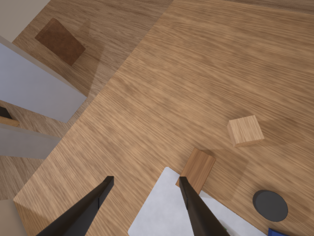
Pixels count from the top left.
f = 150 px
**What's the z-distance of the cube at column 244, row 131 from the camera?**
0.346 metres

**how far past the block at column 198, row 168 is the spot at pixel column 40, row 137, depth-wise**
0.679 metres

**please estimate depth for the cylinder at column 270, row 205**
0.310 metres

**Distance of the spot at pixel column 249, row 96 from the lens?**
0.426 metres

**Which object has the greater depth, the spot at pixel column 274, row 18 or the spot at pixel column 155, row 198?**
the spot at pixel column 274, row 18

**How far are the cylinder at column 270, row 205 and the spot at pixel column 40, row 137 from each other?**
1.264 metres

